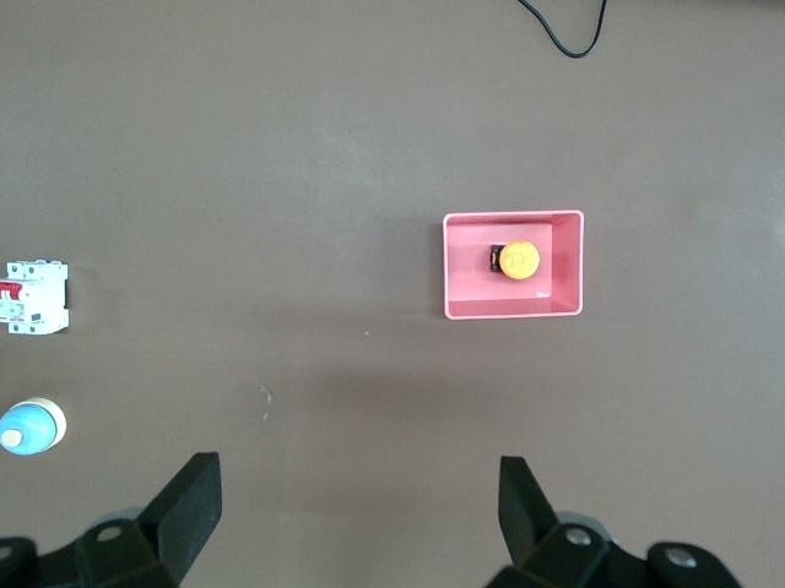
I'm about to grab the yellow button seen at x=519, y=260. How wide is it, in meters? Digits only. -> 0.039
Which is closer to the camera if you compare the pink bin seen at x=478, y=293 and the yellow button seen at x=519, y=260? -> yellow button
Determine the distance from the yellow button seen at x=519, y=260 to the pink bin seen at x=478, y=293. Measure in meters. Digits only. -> 0.096
